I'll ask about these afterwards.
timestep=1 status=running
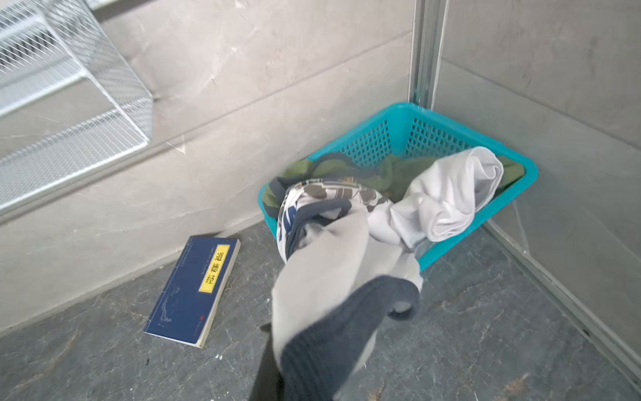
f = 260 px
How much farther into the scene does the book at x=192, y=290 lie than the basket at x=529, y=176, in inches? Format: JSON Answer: {"estimate_in": 3.3}
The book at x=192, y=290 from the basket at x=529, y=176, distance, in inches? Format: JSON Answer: {"estimate_in": 21.9}
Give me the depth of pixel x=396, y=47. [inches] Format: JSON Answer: {"estimate_in": 17.6}
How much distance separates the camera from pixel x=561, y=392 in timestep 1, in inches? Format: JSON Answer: {"estimate_in": 12.9}
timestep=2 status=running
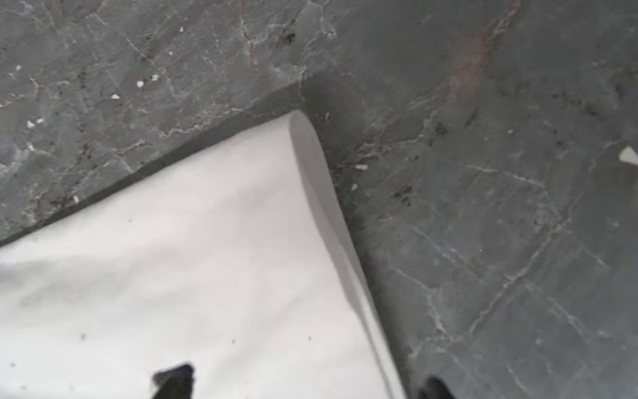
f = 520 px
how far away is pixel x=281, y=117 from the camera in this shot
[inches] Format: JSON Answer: {"estimate_in": 7.7}
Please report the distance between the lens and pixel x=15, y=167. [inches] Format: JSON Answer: {"estimate_in": 9.3}
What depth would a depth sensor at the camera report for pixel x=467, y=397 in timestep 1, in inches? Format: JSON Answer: {"estimate_in": 13.2}
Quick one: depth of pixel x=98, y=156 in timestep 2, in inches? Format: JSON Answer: {"estimate_in": 8.7}
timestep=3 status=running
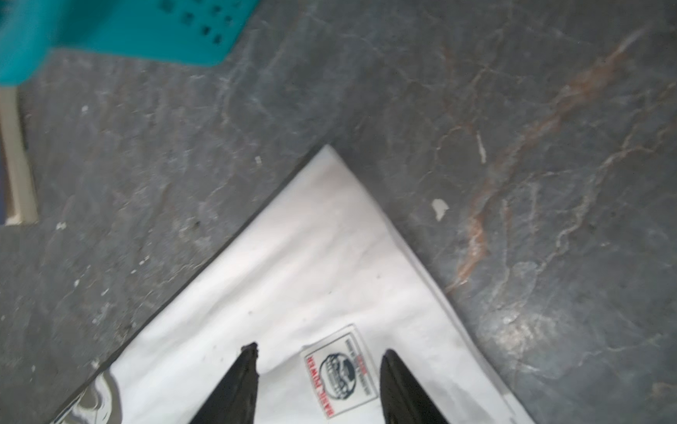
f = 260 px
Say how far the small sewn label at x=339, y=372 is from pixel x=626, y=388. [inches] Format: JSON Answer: {"estimate_in": 5.4}
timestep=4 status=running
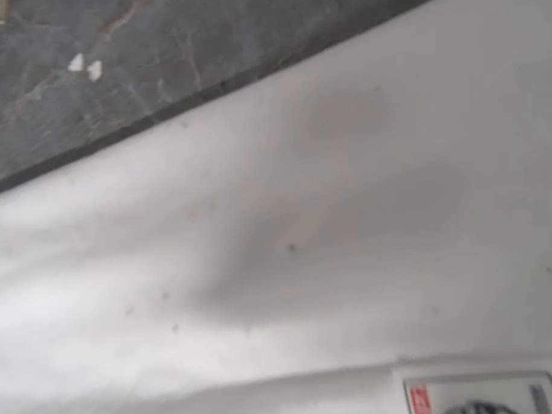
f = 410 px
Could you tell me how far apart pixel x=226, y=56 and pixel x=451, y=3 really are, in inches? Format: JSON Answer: {"estimate_in": 2.3}
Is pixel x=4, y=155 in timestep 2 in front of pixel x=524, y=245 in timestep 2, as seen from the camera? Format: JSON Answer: {"estimate": false}
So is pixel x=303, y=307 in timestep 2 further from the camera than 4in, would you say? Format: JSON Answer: {"estimate": true}
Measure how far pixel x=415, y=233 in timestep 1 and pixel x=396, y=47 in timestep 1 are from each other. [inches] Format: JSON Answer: {"estimate_in": 13.0}
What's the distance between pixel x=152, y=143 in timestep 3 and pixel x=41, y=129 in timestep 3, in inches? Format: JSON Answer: {"estimate_in": 5.6}
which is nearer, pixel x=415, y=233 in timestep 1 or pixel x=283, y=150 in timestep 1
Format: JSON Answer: {"estimate": "pixel x=415, y=233 in timestep 1"}
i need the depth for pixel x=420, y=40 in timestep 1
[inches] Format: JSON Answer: {"estimate_in": 17.6}
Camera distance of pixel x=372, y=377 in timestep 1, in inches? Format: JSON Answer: {"estimate_in": 14.1}
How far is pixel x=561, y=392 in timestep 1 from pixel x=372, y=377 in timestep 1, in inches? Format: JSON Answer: {"estimate_in": 8.1}
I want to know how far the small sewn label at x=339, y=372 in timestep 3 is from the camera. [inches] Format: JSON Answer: {"estimate_in": 6.6}
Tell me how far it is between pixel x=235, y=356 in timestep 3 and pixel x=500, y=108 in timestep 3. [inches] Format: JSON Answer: {"estimate_in": 8.6}
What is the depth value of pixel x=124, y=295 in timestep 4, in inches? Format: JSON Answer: {"estimate_in": 5.3}
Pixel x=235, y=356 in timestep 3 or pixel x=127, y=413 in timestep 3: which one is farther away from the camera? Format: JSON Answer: {"estimate": "pixel x=127, y=413 in timestep 3"}
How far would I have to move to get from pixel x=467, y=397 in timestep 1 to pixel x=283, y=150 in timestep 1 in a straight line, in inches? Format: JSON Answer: {"estimate_in": 16.8}
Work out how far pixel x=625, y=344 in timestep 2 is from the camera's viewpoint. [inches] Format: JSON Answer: {"estimate_in": 6.6}
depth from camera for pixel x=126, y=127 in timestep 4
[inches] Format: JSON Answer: {"estimate_in": 5.1}
